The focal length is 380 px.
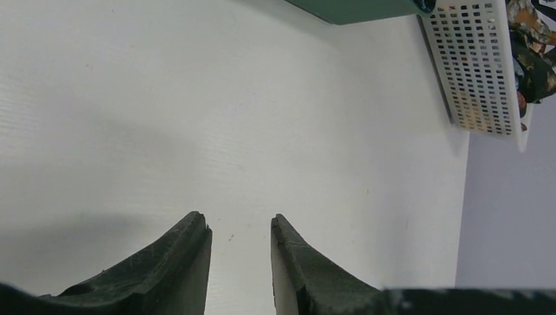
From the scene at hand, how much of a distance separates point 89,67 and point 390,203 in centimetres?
39.8

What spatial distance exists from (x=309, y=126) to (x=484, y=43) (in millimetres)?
305

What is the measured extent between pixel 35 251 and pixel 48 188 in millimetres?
30

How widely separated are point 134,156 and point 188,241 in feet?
0.38

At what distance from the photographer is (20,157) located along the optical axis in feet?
0.52

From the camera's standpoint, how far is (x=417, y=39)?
0.54 metres

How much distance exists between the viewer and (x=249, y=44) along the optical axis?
0.903 feet

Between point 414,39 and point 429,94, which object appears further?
point 429,94

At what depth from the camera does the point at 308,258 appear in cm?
9.5

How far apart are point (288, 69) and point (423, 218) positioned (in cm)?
38.8

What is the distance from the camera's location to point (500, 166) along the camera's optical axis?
765mm

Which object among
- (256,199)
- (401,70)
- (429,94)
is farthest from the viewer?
(429,94)

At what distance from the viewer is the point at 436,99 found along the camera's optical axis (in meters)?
0.61

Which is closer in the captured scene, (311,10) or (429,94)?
(311,10)

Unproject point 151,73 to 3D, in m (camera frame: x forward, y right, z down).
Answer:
(0.212, -0.072, -0.048)

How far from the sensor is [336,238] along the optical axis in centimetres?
38.4

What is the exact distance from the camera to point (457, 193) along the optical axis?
738mm

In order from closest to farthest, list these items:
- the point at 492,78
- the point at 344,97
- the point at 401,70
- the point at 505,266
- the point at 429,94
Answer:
1. the point at 344,97
2. the point at 401,70
3. the point at 492,78
4. the point at 429,94
5. the point at 505,266

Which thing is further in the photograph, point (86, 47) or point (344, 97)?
point (344, 97)

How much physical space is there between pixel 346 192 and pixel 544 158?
0.53 meters

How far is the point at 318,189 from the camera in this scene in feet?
1.16

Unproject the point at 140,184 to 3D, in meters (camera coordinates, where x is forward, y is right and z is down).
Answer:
(0.207, -0.078, 0.015)

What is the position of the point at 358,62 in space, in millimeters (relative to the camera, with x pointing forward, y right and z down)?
(405, 83, -99)
